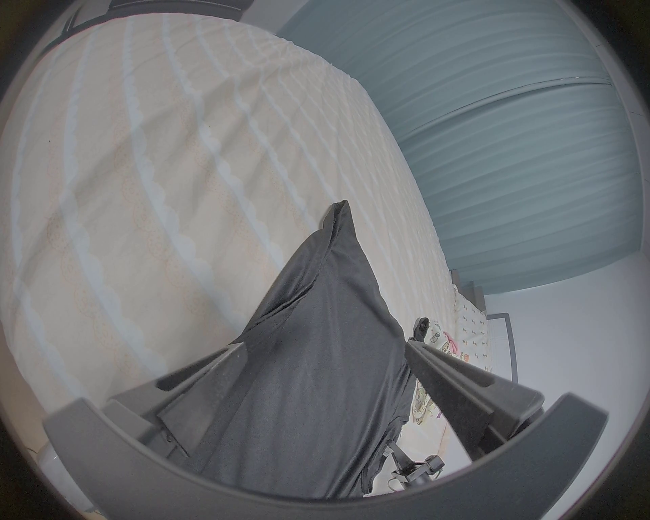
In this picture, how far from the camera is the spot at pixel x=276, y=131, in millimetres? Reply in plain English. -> The spot at pixel x=276, y=131 is at a depth of 225 mm.
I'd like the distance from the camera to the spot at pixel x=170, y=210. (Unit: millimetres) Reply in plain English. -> The estimated depth of the spot at pixel x=170, y=210 from the camera is 119 mm.
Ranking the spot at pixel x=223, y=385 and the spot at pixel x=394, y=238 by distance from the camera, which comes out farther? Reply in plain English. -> Of the spot at pixel x=223, y=385 and the spot at pixel x=394, y=238, the more distant from the viewpoint is the spot at pixel x=394, y=238.
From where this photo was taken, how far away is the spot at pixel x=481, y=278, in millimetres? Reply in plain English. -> The distance from the camera to the spot at pixel x=481, y=278 is 1368 mm.
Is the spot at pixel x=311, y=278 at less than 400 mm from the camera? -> yes
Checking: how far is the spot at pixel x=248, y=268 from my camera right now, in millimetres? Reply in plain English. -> The spot at pixel x=248, y=268 lies at roughly 165 mm from the camera.
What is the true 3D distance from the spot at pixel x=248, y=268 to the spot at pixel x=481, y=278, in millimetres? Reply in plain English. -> The distance separating the spot at pixel x=248, y=268 and the spot at pixel x=481, y=278 is roughly 2028 mm.
